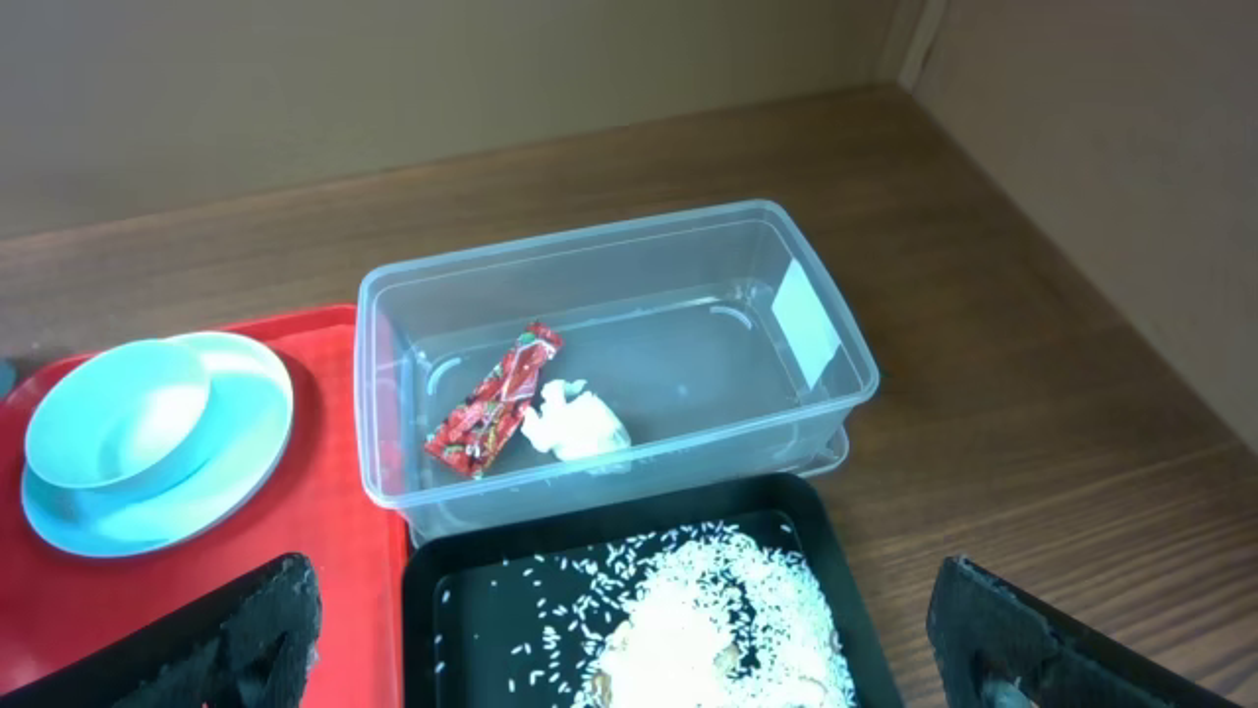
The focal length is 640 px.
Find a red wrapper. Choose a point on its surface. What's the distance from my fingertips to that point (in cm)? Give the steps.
Where the fingertips would meet: at (621, 586), depth ≈ 9.5 cm
Red wrapper: at (478, 429), depth ≈ 46.2 cm
Forward = object depth − fingertip depth = 46.2 − 9.5 = 36.7 cm
Right of the fingertips ≈ -10.4 cm
Down from the fingertips ≈ 2.2 cm
Straight-line distance = √(forward² + right² + down²) = √(36.7² + (-10.4)² + 2.2²) = 38.2 cm
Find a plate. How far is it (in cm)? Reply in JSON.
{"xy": [99, 530], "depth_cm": 43.3}
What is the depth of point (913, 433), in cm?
48.4
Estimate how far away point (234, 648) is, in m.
0.07
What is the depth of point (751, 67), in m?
0.69
